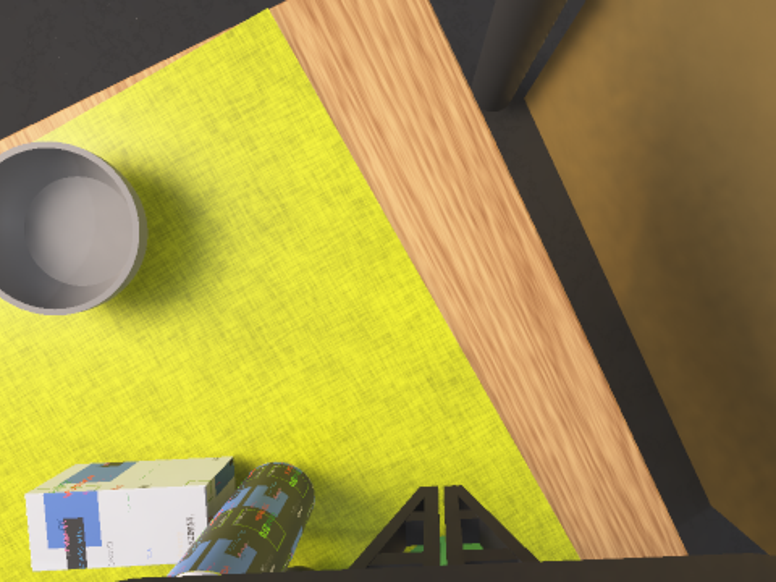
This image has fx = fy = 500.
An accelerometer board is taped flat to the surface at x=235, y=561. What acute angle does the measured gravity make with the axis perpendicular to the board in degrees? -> 90
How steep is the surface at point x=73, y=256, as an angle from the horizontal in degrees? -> 0
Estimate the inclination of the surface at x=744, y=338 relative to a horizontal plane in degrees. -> 90
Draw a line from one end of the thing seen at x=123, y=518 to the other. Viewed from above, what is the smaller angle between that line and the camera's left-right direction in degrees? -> 3
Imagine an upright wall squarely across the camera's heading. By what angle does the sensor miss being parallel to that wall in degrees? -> 85
